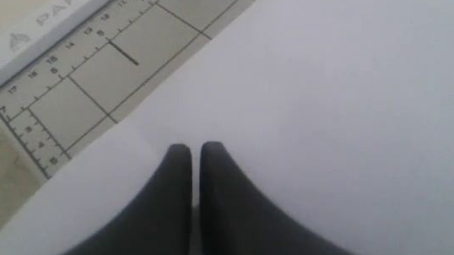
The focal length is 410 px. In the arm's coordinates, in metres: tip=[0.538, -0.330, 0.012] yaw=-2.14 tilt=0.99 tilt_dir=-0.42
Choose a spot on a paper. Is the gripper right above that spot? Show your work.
Paper: at (332, 63)
Where the gripper would land: (197, 188)
Gap right in the picture ≈ 0.048 m
Gap up in the picture ≈ 0.042 m
Picture right, in the arm's axes = (cos(yaw), sin(yaw)) = (cos(-2.14), sin(-2.14)) = (-0.539, -0.842)
Picture up, in the arm's axes = (-sin(yaw), cos(yaw)) = (0.842, -0.539)
Move = gap right · picture right + gap up · picture up = 0.048 · (-0.539, -0.842) + 0.042 · (0.842, -0.539) = (0.009, -0.063) m
Target = tip + move = (0.538, -0.330) + (0.009, -0.063) = (0.547, -0.393) m
Distance to move = √(0.009² + (-0.063)²) = 0.064 m
Lined up (within 0.02 m)? 0.064 ≥ 0.02, so no
